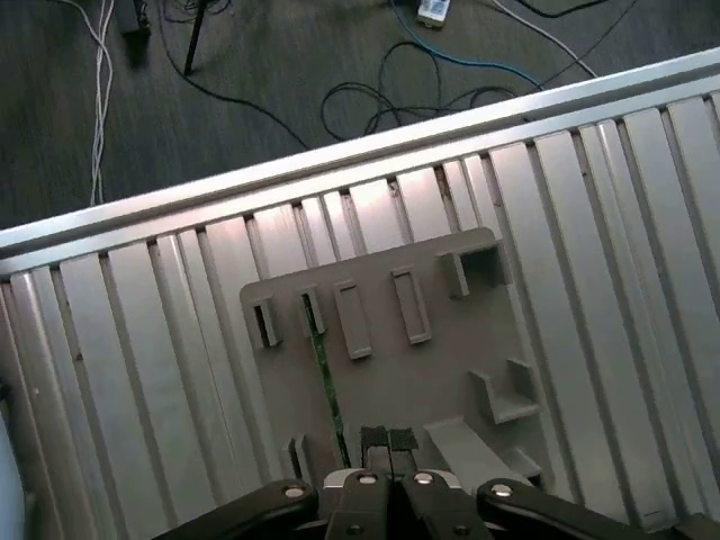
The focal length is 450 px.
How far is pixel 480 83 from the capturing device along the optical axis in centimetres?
122.4

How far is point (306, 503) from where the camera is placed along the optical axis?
10.4 centimetres

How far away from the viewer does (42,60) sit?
1197mm

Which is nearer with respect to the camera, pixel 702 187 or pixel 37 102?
pixel 702 187

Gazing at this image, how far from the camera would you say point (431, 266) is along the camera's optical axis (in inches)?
13.90

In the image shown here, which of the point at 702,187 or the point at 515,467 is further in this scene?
the point at 702,187

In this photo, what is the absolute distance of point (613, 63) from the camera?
1.249 meters

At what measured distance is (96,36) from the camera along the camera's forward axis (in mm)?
1199

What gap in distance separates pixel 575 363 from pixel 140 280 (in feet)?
1.174

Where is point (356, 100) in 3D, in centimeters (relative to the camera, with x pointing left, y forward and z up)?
(0.5, 121.0, 47.9)

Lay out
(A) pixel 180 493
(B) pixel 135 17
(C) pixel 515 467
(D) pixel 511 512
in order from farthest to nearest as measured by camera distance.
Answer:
1. (B) pixel 135 17
2. (A) pixel 180 493
3. (C) pixel 515 467
4. (D) pixel 511 512

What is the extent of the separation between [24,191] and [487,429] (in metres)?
1.343

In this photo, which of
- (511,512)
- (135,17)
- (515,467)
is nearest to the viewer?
(511,512)

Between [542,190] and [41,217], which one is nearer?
[542,190]

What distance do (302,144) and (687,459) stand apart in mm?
1066

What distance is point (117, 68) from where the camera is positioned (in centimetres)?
119.7

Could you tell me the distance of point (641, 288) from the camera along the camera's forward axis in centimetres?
36.8

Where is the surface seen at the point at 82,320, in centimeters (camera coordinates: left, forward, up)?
(21.9, 35.2, -3.5)

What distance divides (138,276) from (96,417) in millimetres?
117

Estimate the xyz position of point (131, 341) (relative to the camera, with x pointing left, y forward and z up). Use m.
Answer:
(0.180, 0.352, -0.052)

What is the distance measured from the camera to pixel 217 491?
0.349 m

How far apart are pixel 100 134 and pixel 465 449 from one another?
4.197 feet

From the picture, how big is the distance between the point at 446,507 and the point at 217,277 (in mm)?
295
